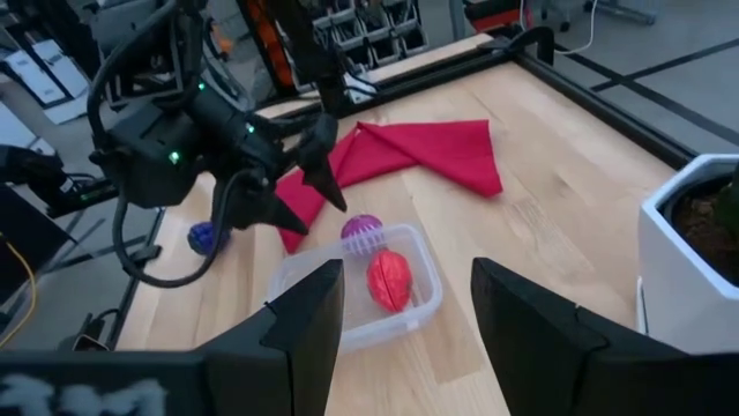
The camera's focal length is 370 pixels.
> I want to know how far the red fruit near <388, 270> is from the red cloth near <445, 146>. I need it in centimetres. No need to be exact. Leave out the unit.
27
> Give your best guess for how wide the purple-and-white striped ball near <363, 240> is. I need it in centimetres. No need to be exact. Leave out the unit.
5
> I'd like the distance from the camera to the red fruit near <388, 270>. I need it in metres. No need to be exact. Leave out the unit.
0.38
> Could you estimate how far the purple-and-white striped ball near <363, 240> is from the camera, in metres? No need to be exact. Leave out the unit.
0.43
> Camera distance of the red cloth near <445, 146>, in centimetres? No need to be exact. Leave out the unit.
57
